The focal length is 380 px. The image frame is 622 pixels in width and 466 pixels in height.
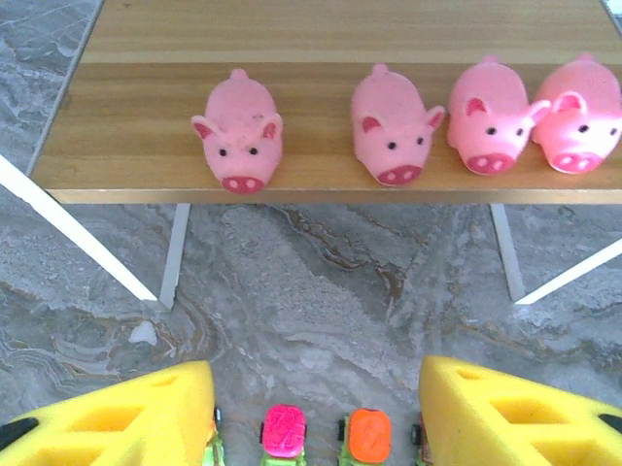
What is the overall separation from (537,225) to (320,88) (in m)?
0.255

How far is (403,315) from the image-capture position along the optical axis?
29.8 cm

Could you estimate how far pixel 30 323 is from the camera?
293mm

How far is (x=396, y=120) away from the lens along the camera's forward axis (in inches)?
5.61

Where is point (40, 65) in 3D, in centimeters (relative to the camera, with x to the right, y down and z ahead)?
(-30.8, -19.0, 42.5)

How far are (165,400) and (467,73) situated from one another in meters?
0.165

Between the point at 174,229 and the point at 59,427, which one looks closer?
the point at 59,427

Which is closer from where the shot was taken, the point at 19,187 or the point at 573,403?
the point at 573,403

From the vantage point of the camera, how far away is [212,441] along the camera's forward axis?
237mm

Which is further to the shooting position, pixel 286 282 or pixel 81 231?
pixel 286 282

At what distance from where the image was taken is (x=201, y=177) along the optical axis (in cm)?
16.2

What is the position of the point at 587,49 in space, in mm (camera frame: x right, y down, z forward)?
(146, -98, 200)

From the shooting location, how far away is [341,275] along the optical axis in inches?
12.33

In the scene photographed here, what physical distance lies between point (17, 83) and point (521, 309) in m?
0.552

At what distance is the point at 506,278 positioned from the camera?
311mm

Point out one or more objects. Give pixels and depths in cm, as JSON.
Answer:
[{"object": "shelf", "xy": [146, 145], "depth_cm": 17.0}]

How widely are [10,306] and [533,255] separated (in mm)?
432

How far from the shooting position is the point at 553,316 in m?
0.298
